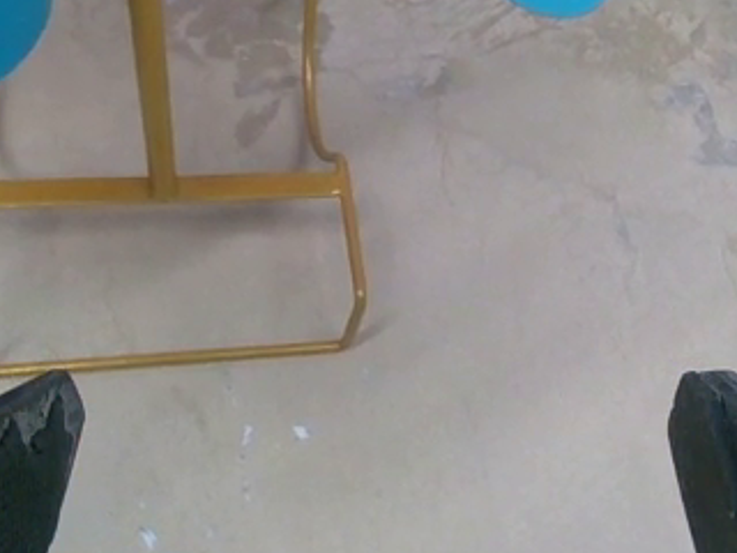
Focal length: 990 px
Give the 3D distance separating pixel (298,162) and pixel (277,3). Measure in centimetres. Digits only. 10
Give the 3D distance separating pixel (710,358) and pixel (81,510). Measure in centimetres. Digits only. 28
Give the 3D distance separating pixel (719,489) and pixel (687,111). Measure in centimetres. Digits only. 43
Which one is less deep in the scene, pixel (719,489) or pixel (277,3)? pixel (719,489)
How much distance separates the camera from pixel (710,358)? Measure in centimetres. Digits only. 46
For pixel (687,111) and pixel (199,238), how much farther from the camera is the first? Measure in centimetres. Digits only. 8
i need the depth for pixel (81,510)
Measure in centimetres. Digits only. 39
